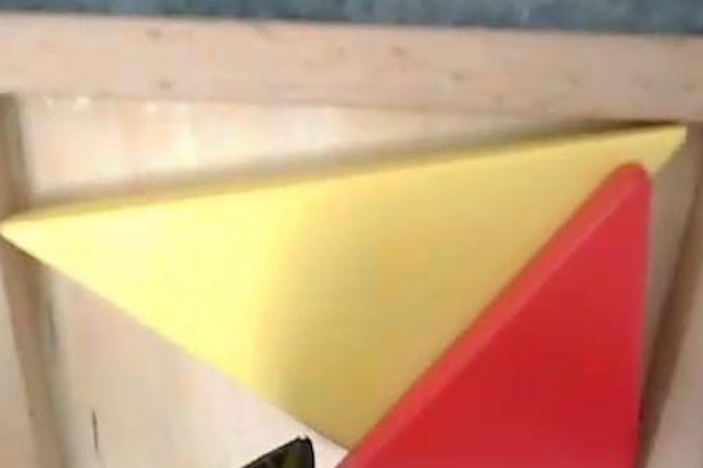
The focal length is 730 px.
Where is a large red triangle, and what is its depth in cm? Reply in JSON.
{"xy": [530, 447], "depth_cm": 11.4}
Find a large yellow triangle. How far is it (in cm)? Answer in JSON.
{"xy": [306, 287], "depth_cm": 11.1}
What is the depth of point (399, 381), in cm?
11.7
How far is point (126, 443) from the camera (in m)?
0.135
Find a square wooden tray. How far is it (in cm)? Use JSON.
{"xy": [353, 61], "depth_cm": 9.7}
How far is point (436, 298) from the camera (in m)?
0.111
